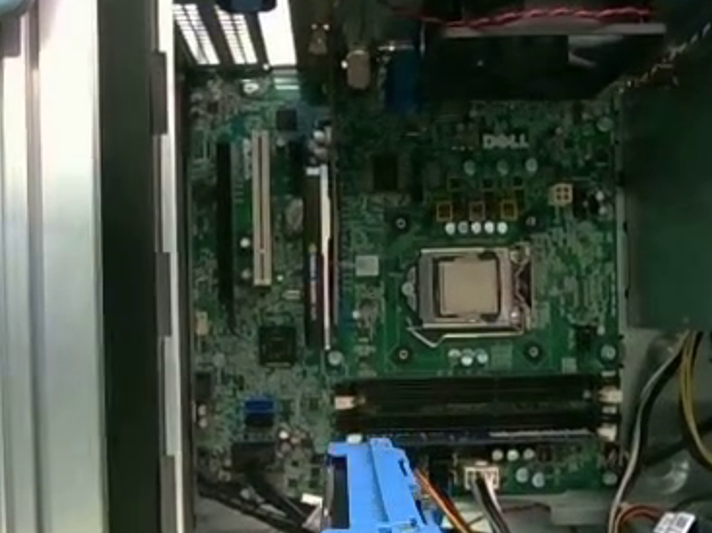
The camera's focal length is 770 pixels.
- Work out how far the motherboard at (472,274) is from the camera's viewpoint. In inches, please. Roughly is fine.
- approx. 17 in
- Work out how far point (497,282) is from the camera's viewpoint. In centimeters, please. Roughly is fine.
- approx. 44 cm
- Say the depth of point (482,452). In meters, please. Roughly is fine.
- approx. 0.43 m
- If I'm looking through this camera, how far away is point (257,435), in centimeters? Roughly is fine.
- approx. 43 cm
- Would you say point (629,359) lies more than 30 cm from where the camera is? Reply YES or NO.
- YES
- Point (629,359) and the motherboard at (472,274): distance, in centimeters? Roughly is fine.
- approx. 11 cm
